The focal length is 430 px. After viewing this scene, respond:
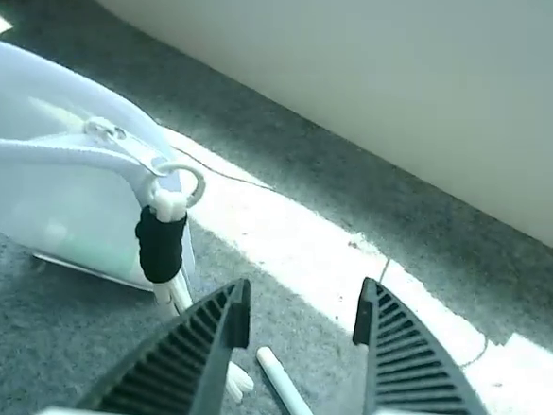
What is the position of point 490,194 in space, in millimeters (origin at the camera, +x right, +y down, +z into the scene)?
(214, -13, 426)

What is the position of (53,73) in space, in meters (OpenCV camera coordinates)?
(-0.078, -0.047, 0.150)

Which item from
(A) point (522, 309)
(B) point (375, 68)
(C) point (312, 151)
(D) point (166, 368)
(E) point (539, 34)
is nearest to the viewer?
(D) point (166, 368)

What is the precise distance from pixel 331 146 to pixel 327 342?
23.4 cm

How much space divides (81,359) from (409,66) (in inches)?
14.12

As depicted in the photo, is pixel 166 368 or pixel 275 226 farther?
pixel 275 226

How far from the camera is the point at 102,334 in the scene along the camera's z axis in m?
0.30

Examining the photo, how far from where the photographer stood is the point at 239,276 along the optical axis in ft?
1.13

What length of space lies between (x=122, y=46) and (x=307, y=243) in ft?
1.21

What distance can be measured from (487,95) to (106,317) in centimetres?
35.7

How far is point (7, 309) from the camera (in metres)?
0.30

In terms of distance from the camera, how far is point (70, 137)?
0.15 m

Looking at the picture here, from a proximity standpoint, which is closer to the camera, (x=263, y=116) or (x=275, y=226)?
(x=275, y=226)

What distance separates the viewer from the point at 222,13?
18.89 inches

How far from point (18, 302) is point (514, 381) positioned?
36.6cm

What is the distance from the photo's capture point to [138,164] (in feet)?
0.50

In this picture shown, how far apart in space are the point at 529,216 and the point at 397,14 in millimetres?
231

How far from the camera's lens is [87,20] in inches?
22.81

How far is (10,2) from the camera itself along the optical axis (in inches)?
22.93

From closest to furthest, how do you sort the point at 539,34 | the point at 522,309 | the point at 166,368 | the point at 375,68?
1. the point at 166,368
2. the point at 539,34
3. the point at 522,309
4. the point at 375,68

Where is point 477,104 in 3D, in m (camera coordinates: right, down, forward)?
(0.180, -0.092, 0.381)

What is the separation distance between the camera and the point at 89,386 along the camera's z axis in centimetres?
27.3

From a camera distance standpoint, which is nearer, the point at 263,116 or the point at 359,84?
the point at 359,84
